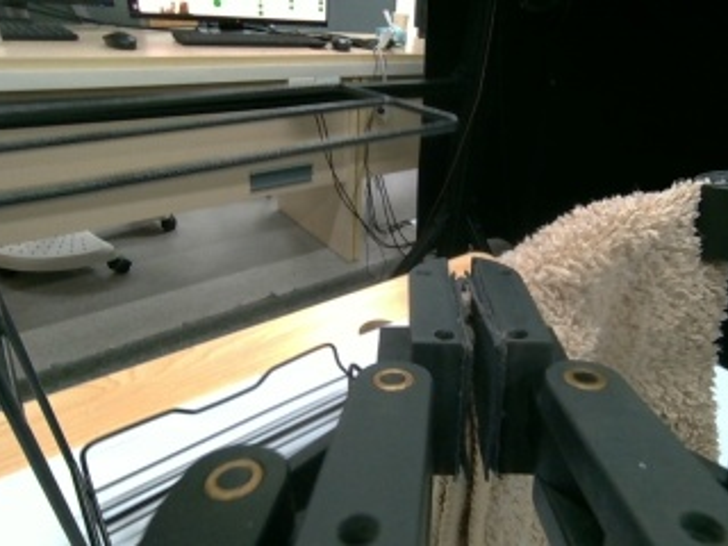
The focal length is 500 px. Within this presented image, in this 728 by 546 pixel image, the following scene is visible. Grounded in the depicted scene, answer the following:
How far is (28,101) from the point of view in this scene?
1.113 m

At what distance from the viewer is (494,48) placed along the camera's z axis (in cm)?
133.4

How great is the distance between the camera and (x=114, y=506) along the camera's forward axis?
35.0cm

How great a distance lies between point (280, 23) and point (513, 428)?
1.829m

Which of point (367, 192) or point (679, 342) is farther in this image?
point (367, 192)

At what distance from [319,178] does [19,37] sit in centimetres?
82.4

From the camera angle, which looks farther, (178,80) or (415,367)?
(178,80)

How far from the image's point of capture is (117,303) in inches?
63.24

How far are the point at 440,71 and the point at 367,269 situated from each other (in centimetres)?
75.8

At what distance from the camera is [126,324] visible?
59.83 inches

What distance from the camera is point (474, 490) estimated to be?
0.090 meters

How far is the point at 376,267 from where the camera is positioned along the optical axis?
186.3 cm

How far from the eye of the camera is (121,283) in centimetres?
170.5

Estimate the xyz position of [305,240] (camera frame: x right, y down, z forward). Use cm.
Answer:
(-22.8, -13.3, 202.6)

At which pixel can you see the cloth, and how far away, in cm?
[633,296], 15.0 cm

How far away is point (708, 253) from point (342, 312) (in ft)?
1.525

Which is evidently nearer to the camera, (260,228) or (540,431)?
(540,431)

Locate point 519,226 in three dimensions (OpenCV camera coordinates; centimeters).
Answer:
(53.3, -15.9, 164.3)
